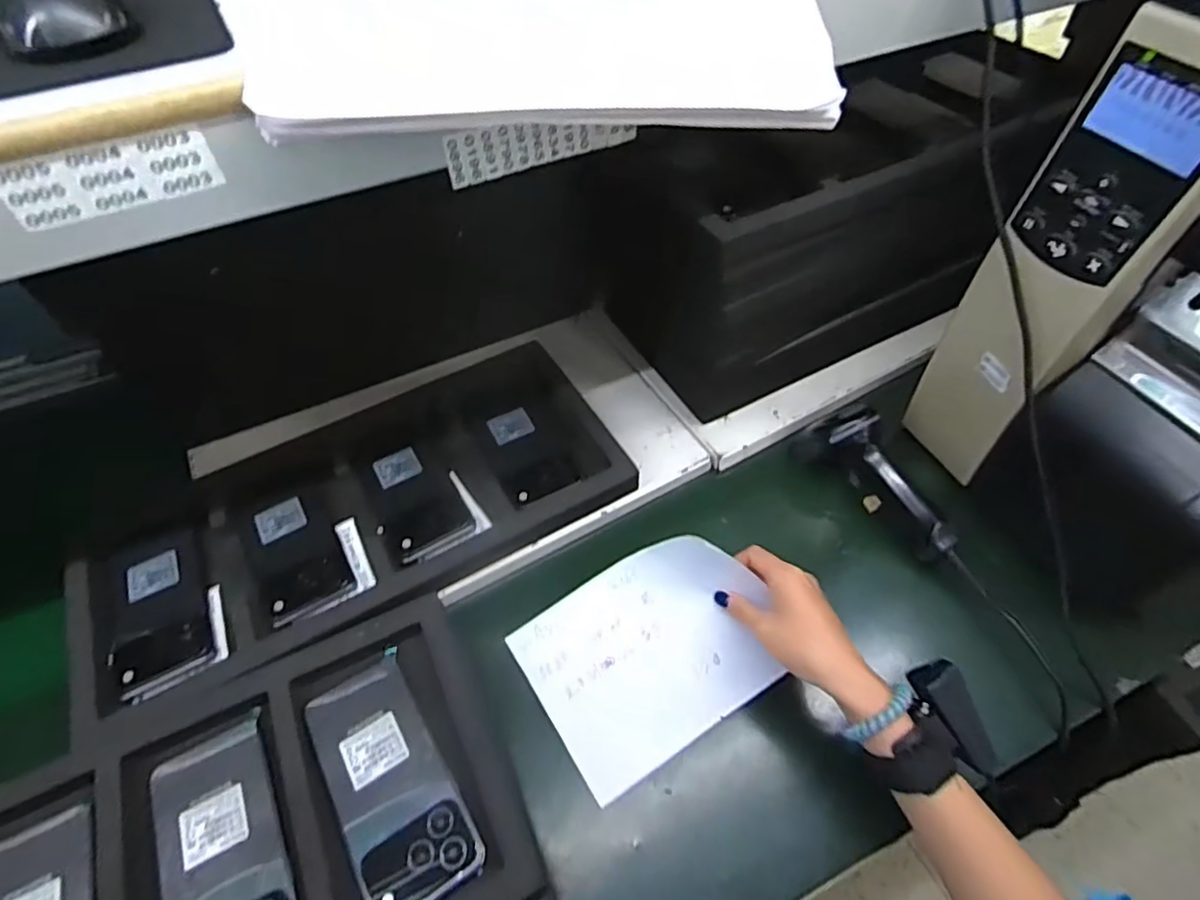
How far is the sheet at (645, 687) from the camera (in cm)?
50.3
